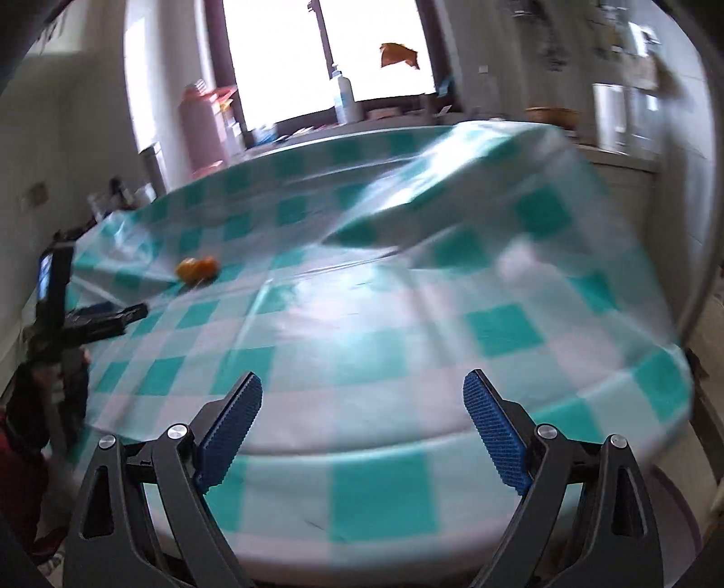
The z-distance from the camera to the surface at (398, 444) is 15.0 centimeters.
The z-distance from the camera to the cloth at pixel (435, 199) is 31.9 centimeters.
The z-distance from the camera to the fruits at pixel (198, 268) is 40.9 centimeters.
